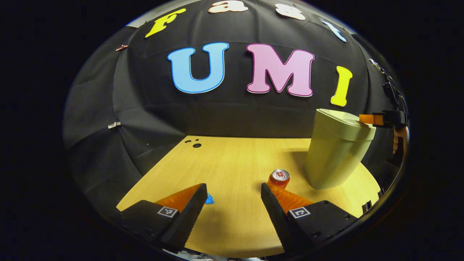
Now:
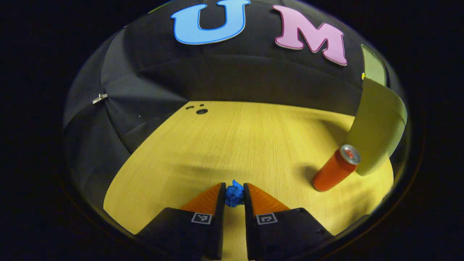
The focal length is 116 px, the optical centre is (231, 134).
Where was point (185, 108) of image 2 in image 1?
[184, 141]
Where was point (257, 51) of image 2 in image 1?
[235, 99]
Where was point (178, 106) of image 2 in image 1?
[179, 139]
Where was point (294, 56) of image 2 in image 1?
[263, 98]
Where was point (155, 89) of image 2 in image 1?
[160, 124]
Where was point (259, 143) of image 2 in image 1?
[233, 169]
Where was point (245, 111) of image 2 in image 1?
[228, 145]
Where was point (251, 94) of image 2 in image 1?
[233, 131]
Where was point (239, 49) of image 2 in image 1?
[221, 97]
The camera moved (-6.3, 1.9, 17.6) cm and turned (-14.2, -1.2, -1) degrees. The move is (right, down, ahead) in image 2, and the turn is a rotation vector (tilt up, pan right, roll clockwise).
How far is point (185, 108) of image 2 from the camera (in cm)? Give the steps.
Same point in image 1: (184, 141)
Lens distortion: too large to triangulate
Estimated depth ≈ 55.2 cm
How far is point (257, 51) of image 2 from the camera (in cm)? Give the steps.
Same point in image 1: (235, 99)
Lens distortion: too large to triangulate
Estimated depth ≈ 32.6 cm
